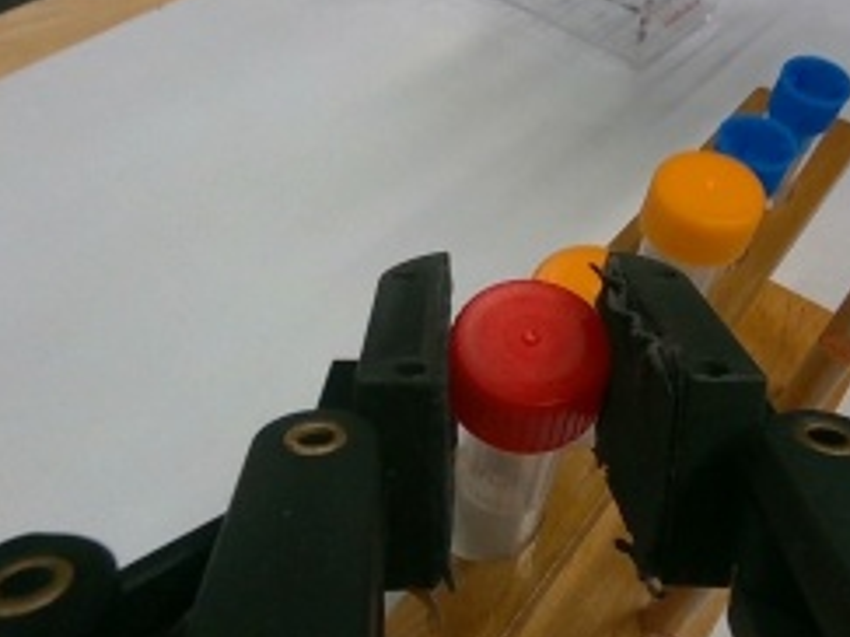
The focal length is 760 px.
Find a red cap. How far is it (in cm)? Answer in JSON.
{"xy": [529, 341], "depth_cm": 8.4}
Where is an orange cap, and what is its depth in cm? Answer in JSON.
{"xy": [704, 197], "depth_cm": 13.8}
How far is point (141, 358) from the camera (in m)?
0.27
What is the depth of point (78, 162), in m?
0.33
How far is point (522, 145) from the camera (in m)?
0.35
